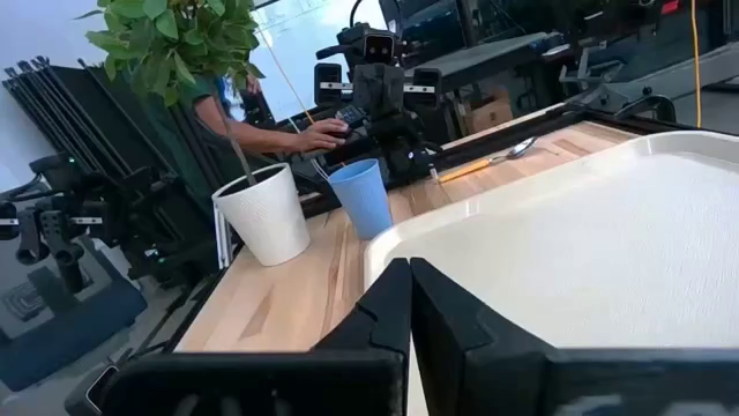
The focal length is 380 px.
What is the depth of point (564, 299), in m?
0.329
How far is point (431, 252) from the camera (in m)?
0.483
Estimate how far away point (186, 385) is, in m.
0.035
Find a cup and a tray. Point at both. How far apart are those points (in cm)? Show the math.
Cup: pixel (363, 197), depth: about 55.0 cm
Tray: pixel (577, 243), depth: about 39.4 cm
Difference in the image plane: about 23.8 cm
Depth difference = 55.0 - 39.4 = 15.6 cm
Distance = sqrt(difference in the image plane^2 + depth difference^2) = sqrt(23.8^2 + 15.6^2) = 28.5 cm
